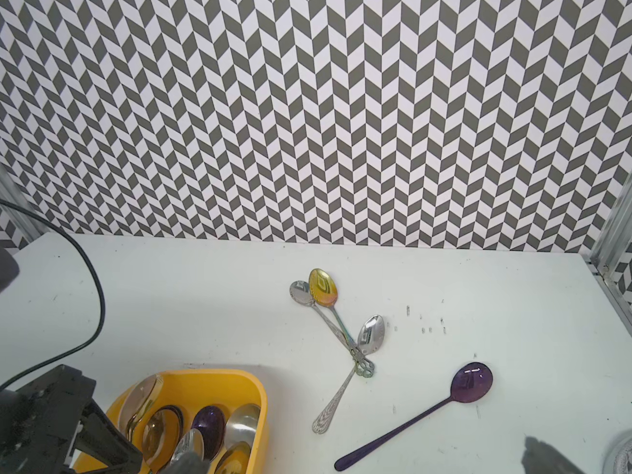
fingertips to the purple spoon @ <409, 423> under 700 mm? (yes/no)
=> yes
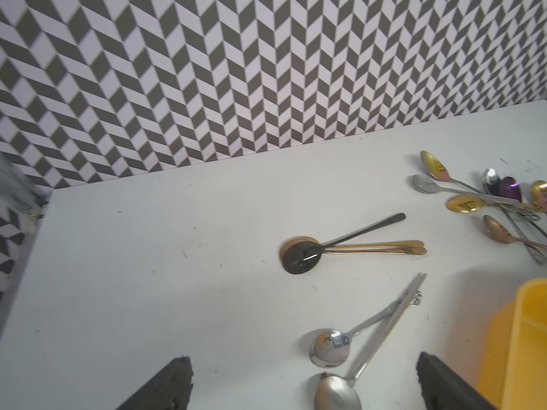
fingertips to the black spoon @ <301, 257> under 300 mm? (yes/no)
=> yes
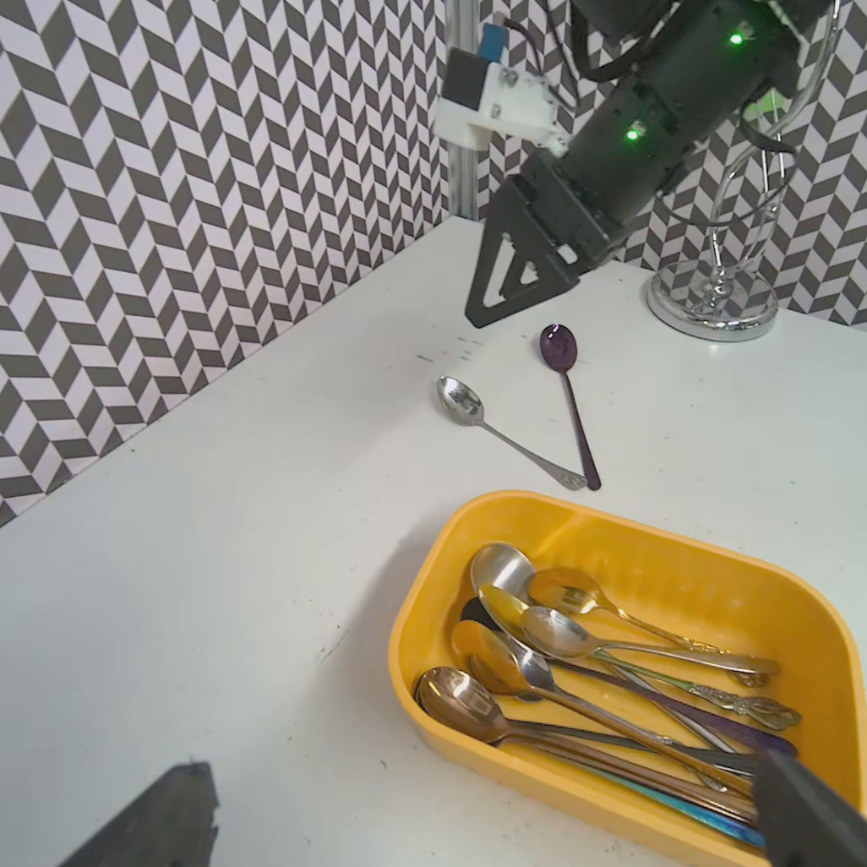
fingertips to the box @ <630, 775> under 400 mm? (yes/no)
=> yes
